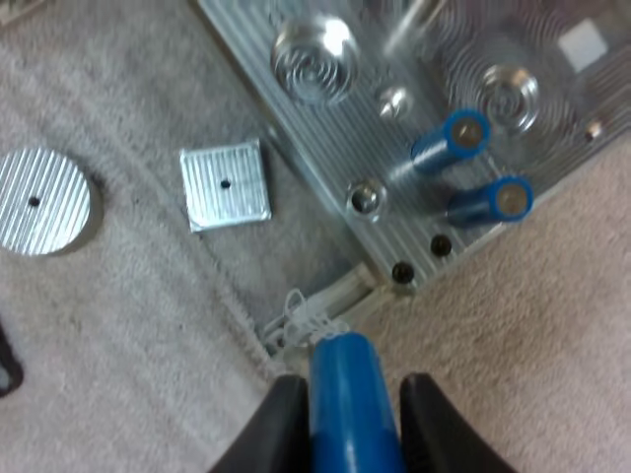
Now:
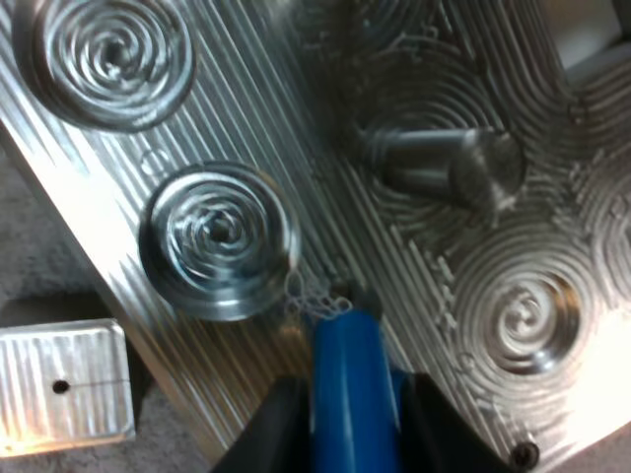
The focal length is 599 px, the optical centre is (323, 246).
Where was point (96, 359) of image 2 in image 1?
[243, 166]
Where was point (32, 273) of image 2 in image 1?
[196, 140]
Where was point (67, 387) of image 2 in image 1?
[228, 185]
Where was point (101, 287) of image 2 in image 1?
[251, 93]
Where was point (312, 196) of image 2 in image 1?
[362, 34]
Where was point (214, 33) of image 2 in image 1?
out of view
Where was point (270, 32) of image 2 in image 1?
out of view
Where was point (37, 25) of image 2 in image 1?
out of view
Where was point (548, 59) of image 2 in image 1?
out of view
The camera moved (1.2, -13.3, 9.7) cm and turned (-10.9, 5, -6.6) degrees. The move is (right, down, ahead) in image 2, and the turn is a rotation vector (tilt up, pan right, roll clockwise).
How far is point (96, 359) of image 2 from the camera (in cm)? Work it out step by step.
Same point in image 1: (243, 166)
Lens distortion: small
Without the rotation = (243, 166) rotated by (10.9, -5, 6.6) degrees = (201, 31)
Shift in y = 31 - 359 = -328 px
Pixels from centre = 31 - 246 = -215 px
Depth = (focal length * move down - pixels from centre * move ahead) / shift = (599 * (-13.3) - (-215) * 9.7) / (-328) = (-7966.7 - (-2085.5)) / (-328) = -5881.2 / (-328) = 17.9 cm
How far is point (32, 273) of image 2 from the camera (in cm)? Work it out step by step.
Same point in image 1: (196, 140)
Lens distortion: small
Without the rotation = (196, 140) rotated by (10.9, -5, 6.6) degrees = (152, -6)
Shift in y = -6 - 273 = -279 px
Pixels from centre = -6 - 246 = -252 px
Depth = (focal length * move down - pixels from centre * move ahead) / shift = (599 * (-13.3) - (-252) * 9.7) / (-279) = (-7966.7 - (-2444.4)) / (-279) = -5522.3 / (-279) = 19.8 cm
